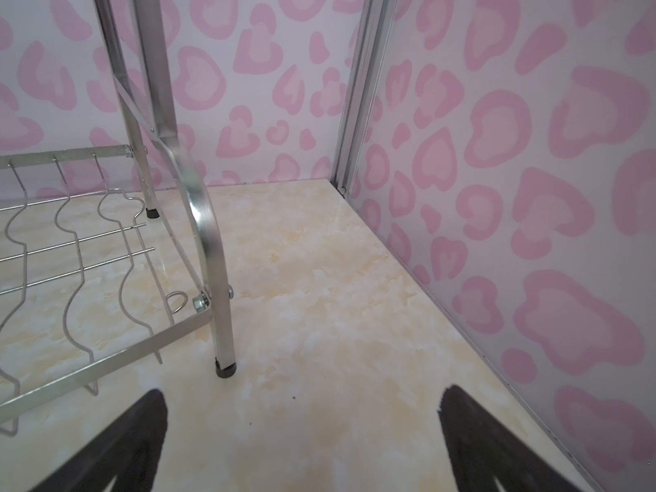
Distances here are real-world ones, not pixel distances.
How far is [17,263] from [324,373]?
0.317 meters

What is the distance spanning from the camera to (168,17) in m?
0.312

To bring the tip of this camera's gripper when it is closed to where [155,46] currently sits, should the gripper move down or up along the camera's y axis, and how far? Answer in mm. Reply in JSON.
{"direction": "up", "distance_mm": 147}

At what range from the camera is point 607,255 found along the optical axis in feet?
0.809

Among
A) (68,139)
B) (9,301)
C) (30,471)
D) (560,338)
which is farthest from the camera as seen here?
(68,139)

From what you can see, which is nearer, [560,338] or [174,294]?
[174,294]

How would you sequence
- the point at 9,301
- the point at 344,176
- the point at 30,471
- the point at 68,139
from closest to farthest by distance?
the point at 30,471
the point at 9,301
the point at 68,139
the point at 344,176

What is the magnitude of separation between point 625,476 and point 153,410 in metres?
0.367

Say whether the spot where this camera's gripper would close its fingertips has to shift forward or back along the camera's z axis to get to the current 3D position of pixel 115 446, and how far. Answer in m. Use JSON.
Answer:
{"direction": "back", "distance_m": 0.029}

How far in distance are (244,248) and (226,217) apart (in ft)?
0.212

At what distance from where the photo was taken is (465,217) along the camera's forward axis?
1.144ft

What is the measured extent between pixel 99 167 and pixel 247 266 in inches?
10.56

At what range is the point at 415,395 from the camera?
234 mm

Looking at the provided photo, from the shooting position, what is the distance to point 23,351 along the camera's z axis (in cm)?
19.0

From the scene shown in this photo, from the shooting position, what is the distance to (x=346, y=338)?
262 millimetres

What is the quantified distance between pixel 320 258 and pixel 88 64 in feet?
1.149

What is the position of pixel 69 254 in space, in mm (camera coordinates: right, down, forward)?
(-274, 8, 264)

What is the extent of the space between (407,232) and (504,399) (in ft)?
0.769

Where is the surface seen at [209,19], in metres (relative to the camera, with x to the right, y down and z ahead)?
(-0.148, -0.264, 0.331)

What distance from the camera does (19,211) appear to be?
0.294 metres

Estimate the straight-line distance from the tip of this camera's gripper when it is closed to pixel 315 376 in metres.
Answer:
0.144

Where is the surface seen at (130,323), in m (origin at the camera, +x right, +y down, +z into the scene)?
(-0.174, 0.064, 0.226)

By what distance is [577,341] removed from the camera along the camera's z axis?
0.269 metres

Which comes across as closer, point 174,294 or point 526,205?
point 174,294

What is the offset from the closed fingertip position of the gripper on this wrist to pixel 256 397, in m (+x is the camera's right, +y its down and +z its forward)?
(-0.045, 0.057, 0.112)

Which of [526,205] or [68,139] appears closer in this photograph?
[526,205]

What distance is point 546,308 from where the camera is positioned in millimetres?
287
